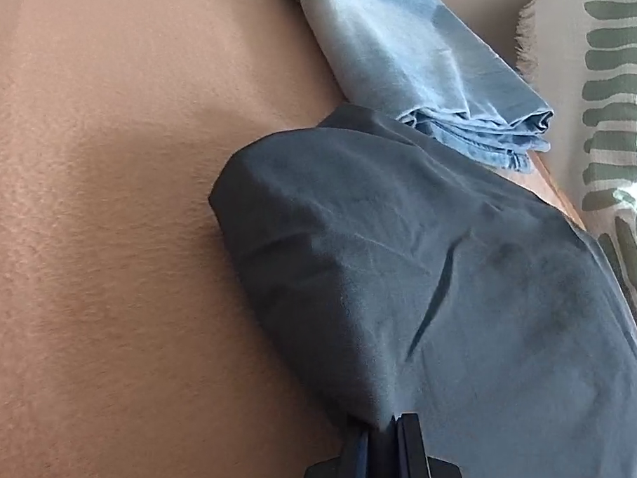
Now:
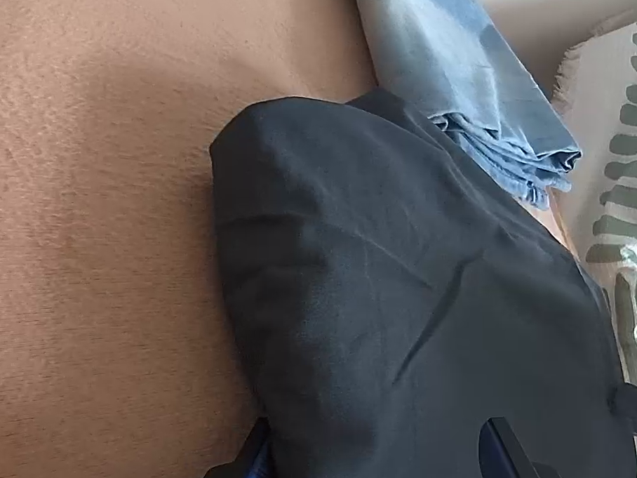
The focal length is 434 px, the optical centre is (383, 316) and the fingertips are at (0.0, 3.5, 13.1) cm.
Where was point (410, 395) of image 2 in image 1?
[423, 371]
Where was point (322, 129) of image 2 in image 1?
[303, 156]
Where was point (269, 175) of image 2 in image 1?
[268, 206]
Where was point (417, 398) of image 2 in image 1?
[429, 373]
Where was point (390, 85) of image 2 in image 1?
[354, 97]
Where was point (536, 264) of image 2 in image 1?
[525, 230]
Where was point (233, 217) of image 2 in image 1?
[248, 251]
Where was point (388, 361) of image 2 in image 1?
[400, 343]
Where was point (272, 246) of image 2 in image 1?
[288, 265]
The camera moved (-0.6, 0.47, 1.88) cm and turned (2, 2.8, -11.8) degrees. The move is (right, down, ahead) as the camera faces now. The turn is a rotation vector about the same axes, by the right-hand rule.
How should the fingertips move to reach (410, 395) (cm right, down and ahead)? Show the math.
Match in image 1: (423, 371)
Lens distortion: small
With the camera's turn undone = (423, 371) rotated by (-2, -2.8, 11.8) degrees = (388, 391)
Parallax in x = 388 - 410 = -22 px
Pixels from centre = 388 - 383 = 5 px
Depth = (focal length * move right - pixels from centre * move ahead) / parallax = (434 * (-0.6) - 5 * 1.88) / (-22) = (-260.4 - 9.4) / (-22) = -269.8 / (-22) = 12.3 cm
Right of the camera = (x - centre x) * depth / focal length = (410 - 383) * 12.3 / 434 = 0.8 cm
Down from the camera = (y - centre y) * depth / focal length = (395 - 316) * 12.3 / 434 = 2.2 cm
From the fingertips = (right, down, depth) - fingertips = (0.8, 2.2, 12.3) - (0.0, 3.5, 13.1) = (0.8, -1.3, -0.8) cm
If I closed now, would that point be between the fingertips? maybe
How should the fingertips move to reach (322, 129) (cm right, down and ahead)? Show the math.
Match in image 1: (303, 156)
Lens distortion: too large to triangulate
Depth by eye ≈ 13.1 cm
Right of the camera ≈ -2.0 cm
Down from the camera ≈ -6.1 cm
From the fingertips = (right, down, depth) - fingertips = (-2.0, -6.1, 13.1) - (0.0, 3.5, 13.1) = (-2.0, -9.6, 0.0) cm
If I closed now, would that point be between the fingertips? no
